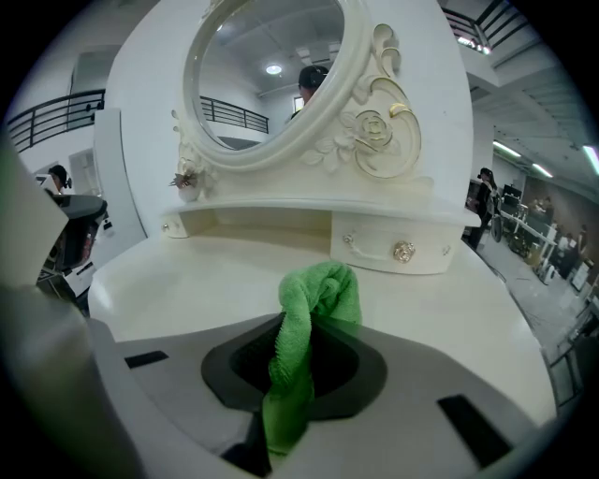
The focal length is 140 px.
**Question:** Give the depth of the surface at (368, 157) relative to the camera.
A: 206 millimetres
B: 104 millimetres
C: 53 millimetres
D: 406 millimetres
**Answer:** A: 206 millimetres

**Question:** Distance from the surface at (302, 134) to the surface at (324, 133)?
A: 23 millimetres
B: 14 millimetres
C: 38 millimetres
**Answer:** C: 38 millimetres

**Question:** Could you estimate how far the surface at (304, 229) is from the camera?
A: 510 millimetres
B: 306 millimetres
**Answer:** B: 306 millimetres

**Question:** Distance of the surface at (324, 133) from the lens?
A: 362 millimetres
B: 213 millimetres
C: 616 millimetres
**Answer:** B: 213 millimetres

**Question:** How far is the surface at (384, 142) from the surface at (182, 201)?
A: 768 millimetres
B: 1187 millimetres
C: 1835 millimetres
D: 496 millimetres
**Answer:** D: 496 millimetres

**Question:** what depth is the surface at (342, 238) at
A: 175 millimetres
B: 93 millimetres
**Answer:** A: 175 millimetres

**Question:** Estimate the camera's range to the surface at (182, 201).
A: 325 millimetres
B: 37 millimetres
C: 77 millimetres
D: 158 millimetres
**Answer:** A: 325 millimetres

